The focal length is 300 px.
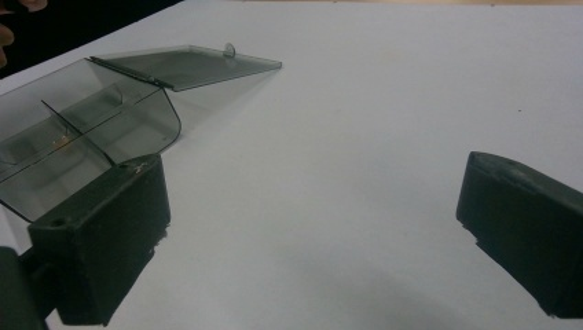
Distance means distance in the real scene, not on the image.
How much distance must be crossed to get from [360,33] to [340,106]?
14.4cm

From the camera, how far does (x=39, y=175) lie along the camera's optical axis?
0.781 ft

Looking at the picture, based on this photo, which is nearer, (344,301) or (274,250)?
(344,301)

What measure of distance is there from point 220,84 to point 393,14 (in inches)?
8.79

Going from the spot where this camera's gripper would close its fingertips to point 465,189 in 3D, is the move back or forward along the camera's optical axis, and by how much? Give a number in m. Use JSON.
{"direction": "back", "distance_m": 0.030}

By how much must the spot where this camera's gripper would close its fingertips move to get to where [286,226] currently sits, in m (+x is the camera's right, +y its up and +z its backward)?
(-0.011, -0.027, -0.052)

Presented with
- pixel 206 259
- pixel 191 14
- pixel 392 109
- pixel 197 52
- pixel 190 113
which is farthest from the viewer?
pixel 191 14

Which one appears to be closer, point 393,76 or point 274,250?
point 274,250

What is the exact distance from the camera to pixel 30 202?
8.79 inches

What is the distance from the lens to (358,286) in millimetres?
132

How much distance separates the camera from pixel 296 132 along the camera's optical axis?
0.22 metres

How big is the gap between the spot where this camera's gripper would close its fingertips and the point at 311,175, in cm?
7.6

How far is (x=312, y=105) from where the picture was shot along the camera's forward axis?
9.72 inches

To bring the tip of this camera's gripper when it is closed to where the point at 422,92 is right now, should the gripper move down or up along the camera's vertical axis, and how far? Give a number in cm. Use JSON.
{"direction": "up", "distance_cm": 6.2}

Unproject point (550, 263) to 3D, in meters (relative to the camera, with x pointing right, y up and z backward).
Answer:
(0.054, -0.021, -0.062)

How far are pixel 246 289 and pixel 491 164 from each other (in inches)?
4.53

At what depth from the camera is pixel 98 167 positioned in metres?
0.24

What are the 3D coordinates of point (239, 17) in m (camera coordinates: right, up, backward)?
(-0.082, 0.238, -0.479)

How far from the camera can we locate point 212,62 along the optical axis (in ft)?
1.15

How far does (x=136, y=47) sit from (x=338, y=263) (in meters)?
0.48

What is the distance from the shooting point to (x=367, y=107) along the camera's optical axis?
0.23 metres

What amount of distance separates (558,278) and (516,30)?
0.955 ft

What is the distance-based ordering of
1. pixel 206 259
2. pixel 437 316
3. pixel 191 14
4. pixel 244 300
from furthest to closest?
1. pixel 191 14
2. pixel 206 259
3. pixel 244 300
4. pixel 437 316

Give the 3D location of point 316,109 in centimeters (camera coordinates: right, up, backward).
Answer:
(2.1, 4.5, -24.1)

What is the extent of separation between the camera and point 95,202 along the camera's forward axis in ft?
0.20

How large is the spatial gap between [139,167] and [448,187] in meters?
0.15

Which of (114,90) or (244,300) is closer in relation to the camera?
(244,300)
